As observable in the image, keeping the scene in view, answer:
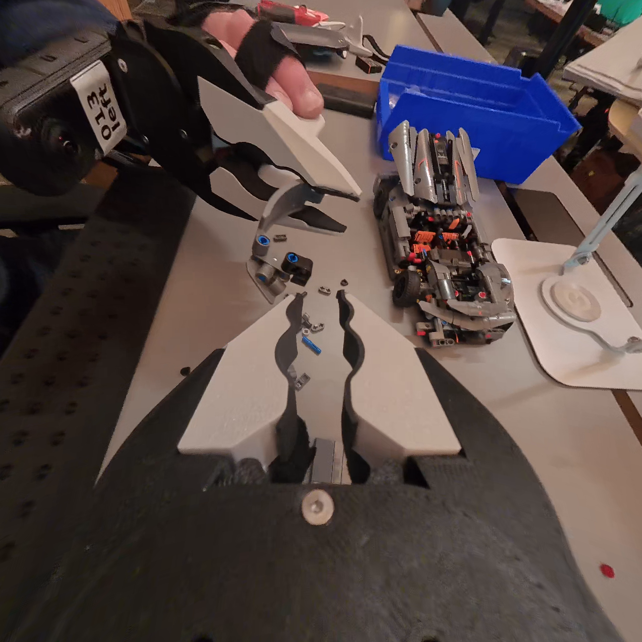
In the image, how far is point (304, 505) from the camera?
0.050m

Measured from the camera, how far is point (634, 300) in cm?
37.9

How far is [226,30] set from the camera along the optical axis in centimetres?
15.3

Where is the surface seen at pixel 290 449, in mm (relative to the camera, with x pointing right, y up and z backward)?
(-26, -107, -225)

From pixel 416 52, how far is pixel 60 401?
2.430 feet

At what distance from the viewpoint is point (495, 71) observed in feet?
1.682

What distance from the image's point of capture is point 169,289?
296 millimetres

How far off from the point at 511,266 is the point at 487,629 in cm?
43.5

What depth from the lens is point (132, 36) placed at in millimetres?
143

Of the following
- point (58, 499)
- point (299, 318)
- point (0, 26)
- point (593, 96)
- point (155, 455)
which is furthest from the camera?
point (593, 96)

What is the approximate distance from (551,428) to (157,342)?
1.316 feet

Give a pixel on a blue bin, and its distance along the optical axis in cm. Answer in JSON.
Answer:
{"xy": [486, 114], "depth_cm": 40.3}

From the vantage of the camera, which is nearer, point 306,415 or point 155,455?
point 155,455

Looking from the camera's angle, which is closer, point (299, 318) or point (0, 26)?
point (299, 318)

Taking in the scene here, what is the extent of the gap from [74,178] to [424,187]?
326 millimetres

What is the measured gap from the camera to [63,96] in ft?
0.441

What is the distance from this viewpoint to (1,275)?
0.254 metres

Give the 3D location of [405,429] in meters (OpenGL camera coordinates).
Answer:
(0.021, -0.027, -0.068)

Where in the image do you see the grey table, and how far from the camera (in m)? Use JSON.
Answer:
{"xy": [568, 485], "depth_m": 0.245}
